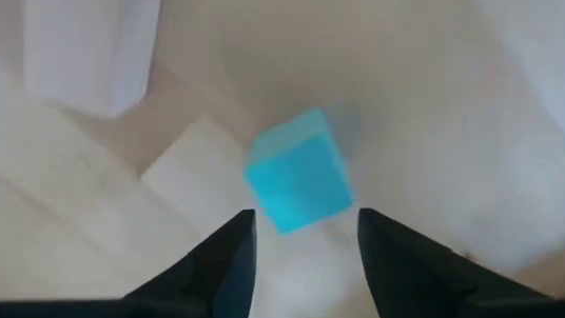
Question: You're looking through the wrist camera. How would you move to aim straight at the small teal block seen at [300, 185]? Use cm. Leave out the unit. Positive means left and up.
Answer: (+0.3, +1.3)

